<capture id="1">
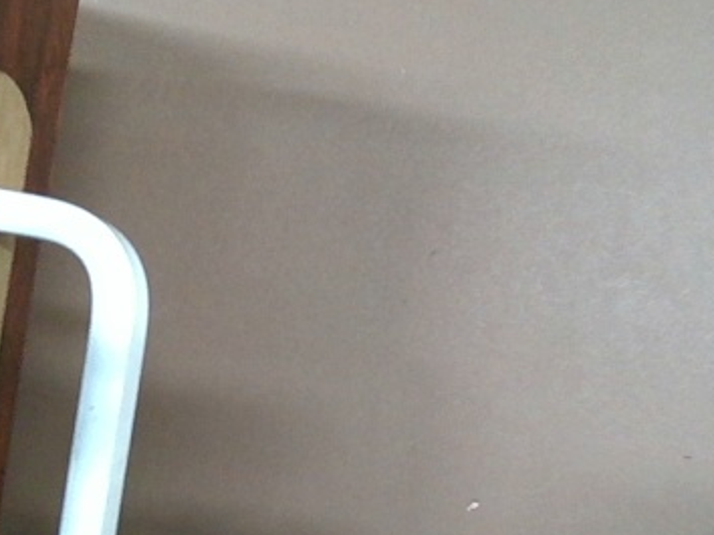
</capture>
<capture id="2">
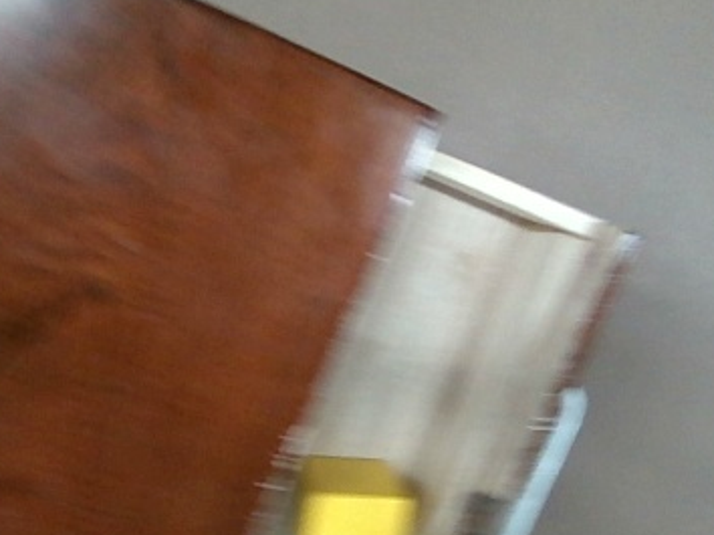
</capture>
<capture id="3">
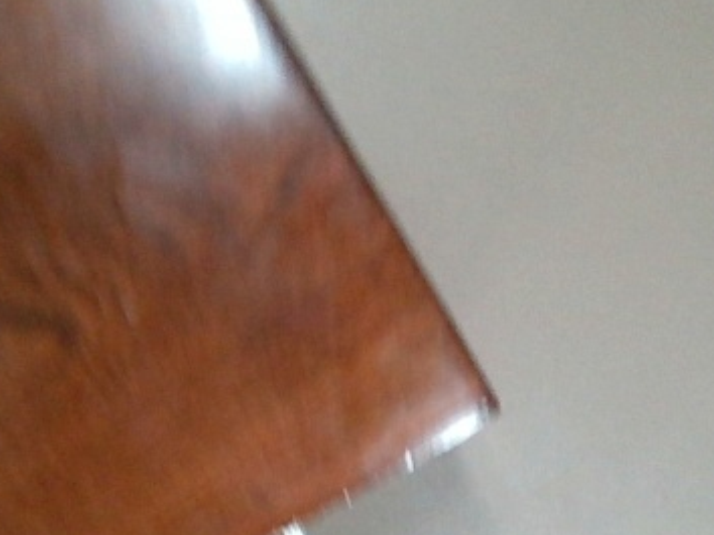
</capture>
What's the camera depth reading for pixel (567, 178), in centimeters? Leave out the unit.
49.2
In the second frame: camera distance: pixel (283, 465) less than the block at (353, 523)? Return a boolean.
true
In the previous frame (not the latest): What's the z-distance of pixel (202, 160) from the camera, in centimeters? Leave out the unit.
30.2
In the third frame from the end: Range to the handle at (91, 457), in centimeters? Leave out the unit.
13.7
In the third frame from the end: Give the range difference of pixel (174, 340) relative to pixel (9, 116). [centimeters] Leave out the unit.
13.2
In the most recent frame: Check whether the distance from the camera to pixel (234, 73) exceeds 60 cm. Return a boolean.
false
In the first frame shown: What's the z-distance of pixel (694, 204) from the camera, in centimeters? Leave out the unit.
28.3
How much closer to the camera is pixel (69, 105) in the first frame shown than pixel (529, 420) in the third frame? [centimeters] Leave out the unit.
18.9
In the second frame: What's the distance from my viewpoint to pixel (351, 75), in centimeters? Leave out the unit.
30.7
